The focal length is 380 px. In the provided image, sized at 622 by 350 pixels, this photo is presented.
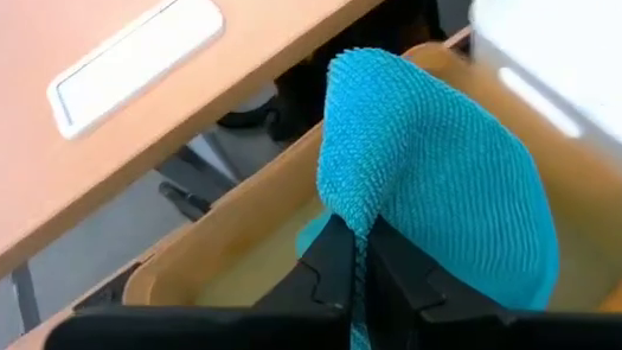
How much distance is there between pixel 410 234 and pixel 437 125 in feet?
0.105

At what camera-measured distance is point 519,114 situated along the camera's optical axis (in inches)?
8.65

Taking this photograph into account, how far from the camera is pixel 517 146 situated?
11.0 centimetres

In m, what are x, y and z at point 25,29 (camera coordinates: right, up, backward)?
(-0.373, 0.191, -0.499)

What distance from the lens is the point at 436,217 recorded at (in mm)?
112

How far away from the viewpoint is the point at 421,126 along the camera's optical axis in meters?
0.105

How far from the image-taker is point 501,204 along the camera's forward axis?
0.112 m

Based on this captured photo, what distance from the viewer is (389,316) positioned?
7.5 cm

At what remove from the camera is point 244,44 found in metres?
0.372

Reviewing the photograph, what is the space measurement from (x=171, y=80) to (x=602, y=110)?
349mm

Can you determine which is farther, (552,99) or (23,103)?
(23,103)

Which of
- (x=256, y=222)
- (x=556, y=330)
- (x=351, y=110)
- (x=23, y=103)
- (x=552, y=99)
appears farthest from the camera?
(x=23, y=103)

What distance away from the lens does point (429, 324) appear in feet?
0.181

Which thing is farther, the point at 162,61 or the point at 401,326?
the point at 162,61

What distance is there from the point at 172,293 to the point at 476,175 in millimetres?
217

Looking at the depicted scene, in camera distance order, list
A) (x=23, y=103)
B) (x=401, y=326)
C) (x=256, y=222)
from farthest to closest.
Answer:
(x=23, y=103) > (x=256, y=222) > (x=401, y=326)

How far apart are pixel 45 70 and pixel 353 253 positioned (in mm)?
507

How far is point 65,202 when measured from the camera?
1.174ft

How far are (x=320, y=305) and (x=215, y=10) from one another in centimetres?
40.6

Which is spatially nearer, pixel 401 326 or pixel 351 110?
pixel 401 326

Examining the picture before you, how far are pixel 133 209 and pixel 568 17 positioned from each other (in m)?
0.360

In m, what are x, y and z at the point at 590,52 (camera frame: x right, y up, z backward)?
(0.152, 0.066, -0.203)

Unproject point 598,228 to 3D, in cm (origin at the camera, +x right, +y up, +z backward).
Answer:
(17.1, -3.2, -22.3)
